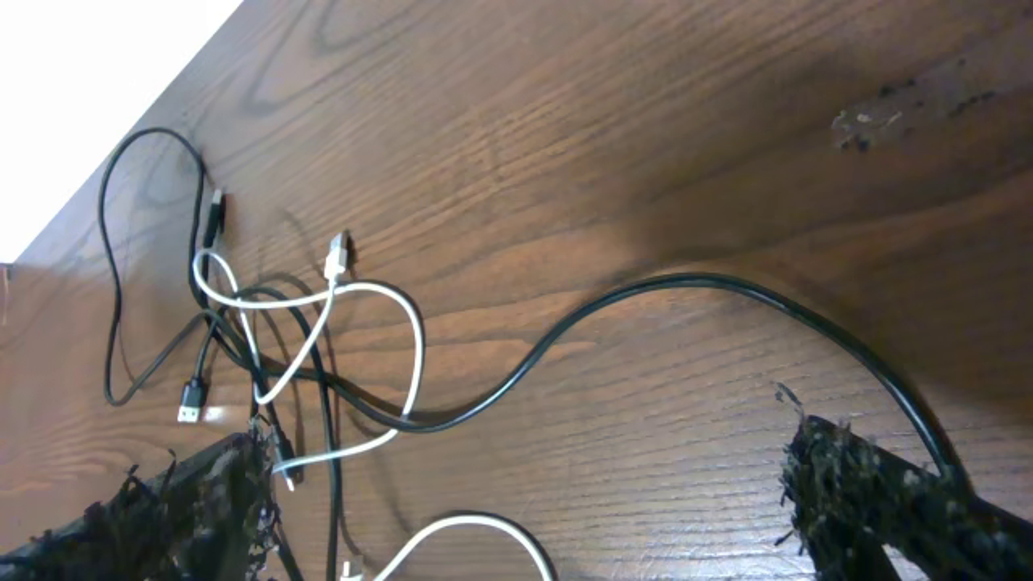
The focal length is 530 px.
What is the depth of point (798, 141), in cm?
16.7
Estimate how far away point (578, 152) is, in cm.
21.6
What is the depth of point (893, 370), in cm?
14.5
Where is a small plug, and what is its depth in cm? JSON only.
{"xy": [196, 389], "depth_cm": 37.5}
